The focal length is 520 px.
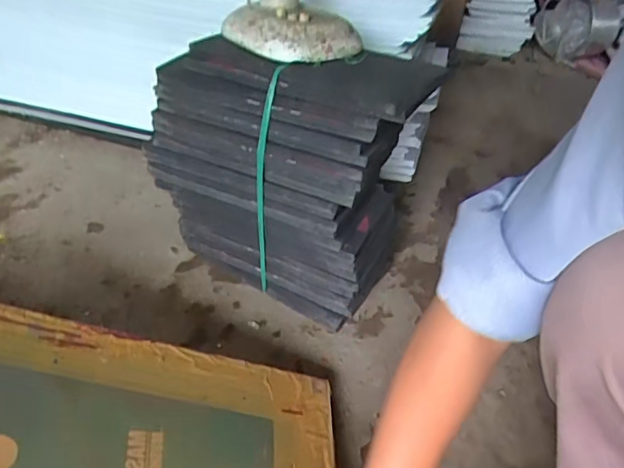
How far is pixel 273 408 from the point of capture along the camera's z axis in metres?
0.55

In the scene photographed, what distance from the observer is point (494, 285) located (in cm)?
29.5

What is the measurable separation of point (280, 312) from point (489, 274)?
1.554 feet

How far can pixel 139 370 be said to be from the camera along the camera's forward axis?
0.52 metres

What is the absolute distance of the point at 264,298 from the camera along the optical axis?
75.4 cm

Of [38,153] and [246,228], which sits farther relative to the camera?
[38,153]

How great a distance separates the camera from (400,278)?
0.81 metres

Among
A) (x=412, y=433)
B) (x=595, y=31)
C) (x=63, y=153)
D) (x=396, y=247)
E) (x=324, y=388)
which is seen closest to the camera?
(x=412, y=433)

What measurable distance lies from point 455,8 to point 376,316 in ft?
4.61

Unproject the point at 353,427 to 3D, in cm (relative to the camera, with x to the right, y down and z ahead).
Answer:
(4.9, 22.9, 61.4)

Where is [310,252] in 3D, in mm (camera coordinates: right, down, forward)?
(-2, 23, 662)

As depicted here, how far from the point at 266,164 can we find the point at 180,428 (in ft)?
1.00

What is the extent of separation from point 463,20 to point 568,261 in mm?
1847

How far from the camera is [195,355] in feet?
1.82

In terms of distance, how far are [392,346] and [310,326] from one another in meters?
0.11

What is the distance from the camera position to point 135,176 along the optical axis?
1.03 meters

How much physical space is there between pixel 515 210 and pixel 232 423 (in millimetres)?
358

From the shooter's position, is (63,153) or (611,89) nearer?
(611,89)

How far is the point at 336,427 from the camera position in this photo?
611mm

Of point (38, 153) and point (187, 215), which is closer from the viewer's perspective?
point (187, 215)

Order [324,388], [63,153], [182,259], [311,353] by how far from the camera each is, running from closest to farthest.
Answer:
1. [324,388]
2. [311,353]
3. [182,259]
4. [63,153]

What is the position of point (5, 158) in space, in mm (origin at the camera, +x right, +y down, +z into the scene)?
(-622, -153, 1048)

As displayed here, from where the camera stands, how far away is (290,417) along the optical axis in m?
0.55
